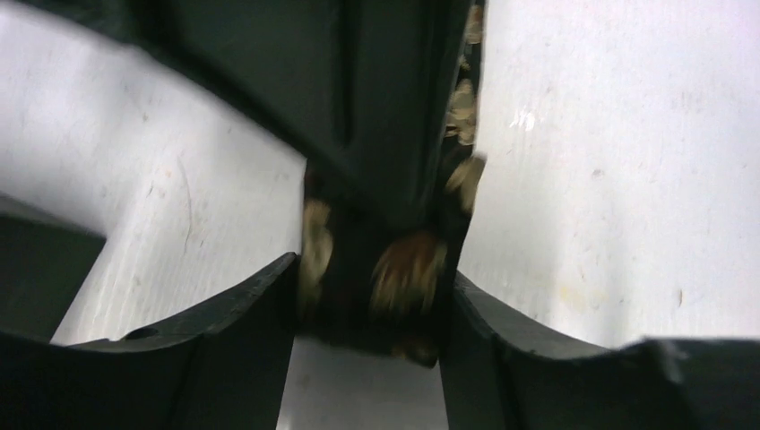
[INFO] measured fingertip distance to the fabric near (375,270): 4 cm
